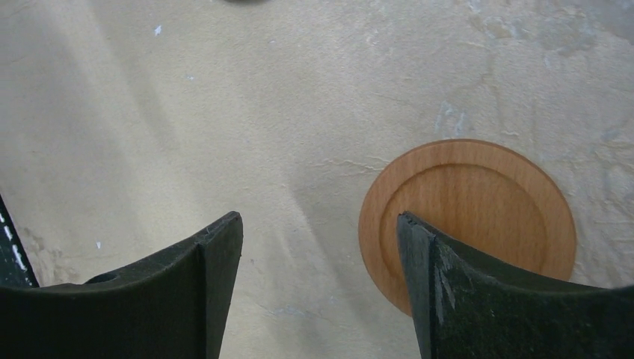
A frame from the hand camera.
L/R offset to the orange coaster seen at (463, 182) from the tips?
6.3 centimeters right
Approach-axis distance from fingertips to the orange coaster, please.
0.7 centimeters
